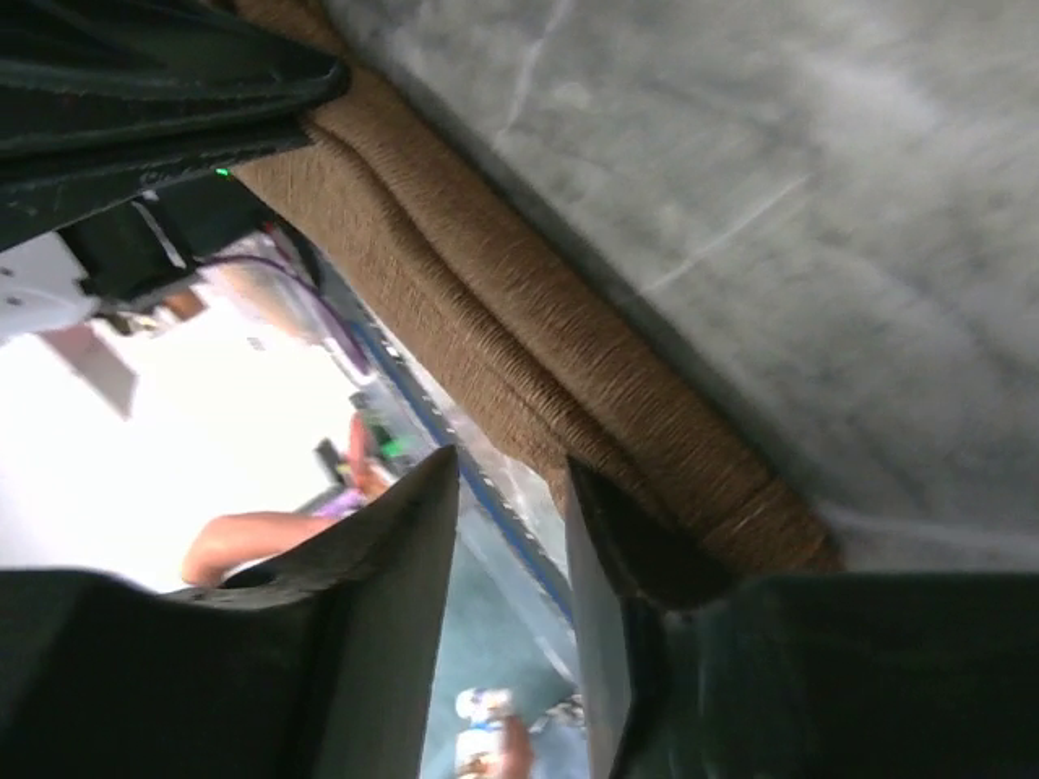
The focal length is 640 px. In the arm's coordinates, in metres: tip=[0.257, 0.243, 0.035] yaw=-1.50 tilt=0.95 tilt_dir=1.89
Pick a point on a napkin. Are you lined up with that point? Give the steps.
Napkin: pixel (536, 325)
Spot straight below the gripper: (519, 457)
Gap right in the picture ≈ -0.003 m
Gap up in the picture ≈ 0.048 m
Picture right, in the arm's axes = (cos(yaw), sin(yaw)) = (cos(-1.50), sin(-1.50)) = (0.071, -0.997)
Picture up, in the arm's axes = (-sin(yaw), cos(yaw)) = (0.997, 0.071)
Move = gap right × picture right + gap up × picture up = -0.003 × (0.071, -0.997) + 0.048 × (0.997, 0.071) = (0.048, 0.006) m
Goal = tip + move = (0.257, 0.243) + (0.048, 0.006) = (0.305, 0.249) m
Distance to move = √(0.048² + 0.006²) = 0.048 m
Lined up (within 0.02 m)? 0.048 ≥ 0.02, so no
